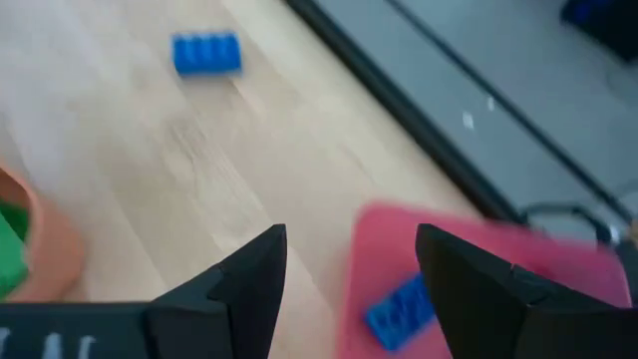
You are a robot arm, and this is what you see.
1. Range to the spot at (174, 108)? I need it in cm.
30.2
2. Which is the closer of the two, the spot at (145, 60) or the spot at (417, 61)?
spot at (145, 60)
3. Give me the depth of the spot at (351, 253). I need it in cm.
26.3
